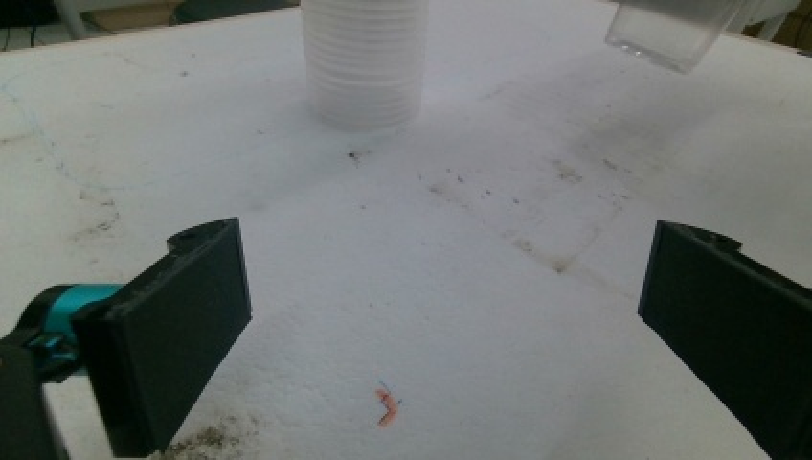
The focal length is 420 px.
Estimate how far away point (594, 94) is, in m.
0.32
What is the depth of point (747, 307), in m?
0.07
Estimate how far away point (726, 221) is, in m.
0.21
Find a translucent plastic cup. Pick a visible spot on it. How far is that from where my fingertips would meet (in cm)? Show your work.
Where the fingertips would meet: pixel (441, 257), depth ≈ 11.4 cm
Translucent plastic cup: pixel (364, 33), depth ≈ 20.7 cm
Forward = object depth - fingertip depth = 20.7 - 11.4 = 9.3 cm
Right of the fingertips ≈ -3.0 cm
Down from the fingertips ≈ -10.6 cm
Straight-line distance = √(forward² + right² + down²) = √(9.3² + (-3.0)² + (-10.6)²) = 14.4 cm
